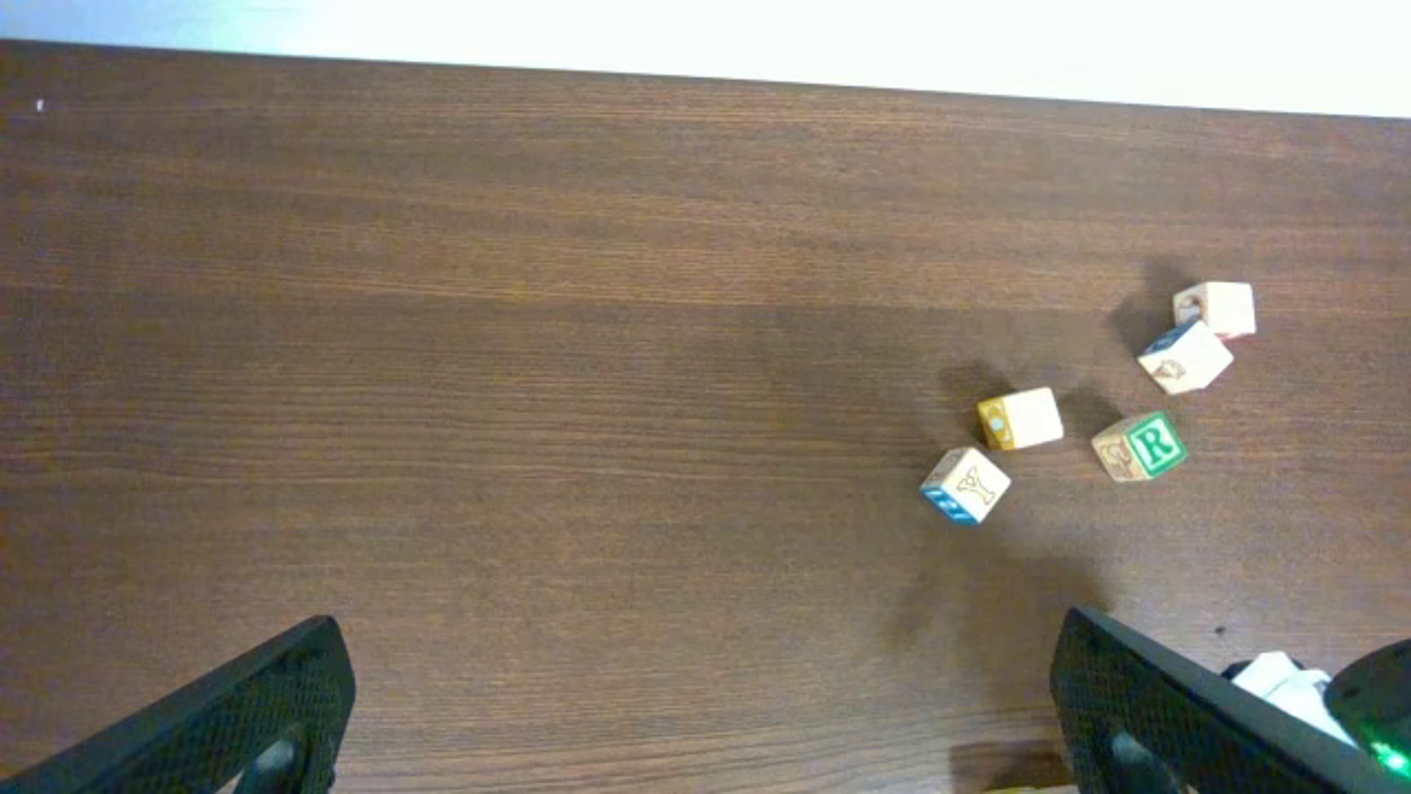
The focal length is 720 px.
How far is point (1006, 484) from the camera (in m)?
0.396
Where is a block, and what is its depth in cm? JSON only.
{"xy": [966, 484], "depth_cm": 39.3}
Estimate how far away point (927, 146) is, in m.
0.463
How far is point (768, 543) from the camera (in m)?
0.408
